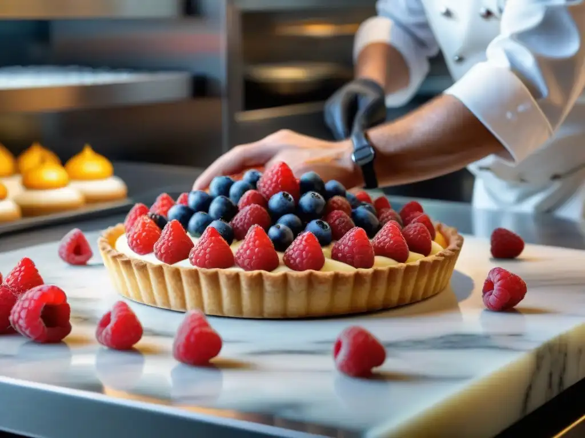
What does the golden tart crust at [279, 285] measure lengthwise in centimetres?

Somewhere around 20.0 cm.

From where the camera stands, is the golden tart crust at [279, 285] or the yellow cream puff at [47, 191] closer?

The golden tart crust is closest.

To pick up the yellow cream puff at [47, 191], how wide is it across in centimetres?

Close to 5.6 cm.

